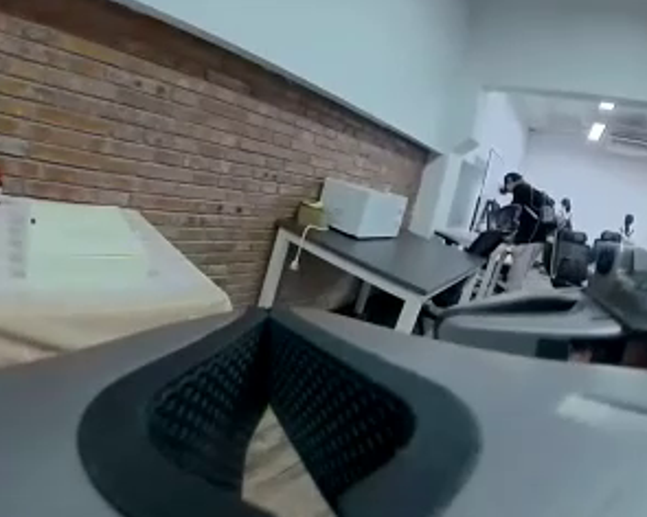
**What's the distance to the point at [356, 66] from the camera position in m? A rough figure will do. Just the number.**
1.5

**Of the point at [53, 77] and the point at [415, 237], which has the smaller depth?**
point at [53, 77]

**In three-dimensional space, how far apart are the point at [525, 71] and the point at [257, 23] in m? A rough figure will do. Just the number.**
2.7

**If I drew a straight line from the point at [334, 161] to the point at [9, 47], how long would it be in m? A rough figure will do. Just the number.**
1.6

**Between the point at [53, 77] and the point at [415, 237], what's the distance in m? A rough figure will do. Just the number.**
2.2

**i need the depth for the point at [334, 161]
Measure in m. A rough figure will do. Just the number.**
1.9

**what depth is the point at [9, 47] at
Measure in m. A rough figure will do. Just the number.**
0.5

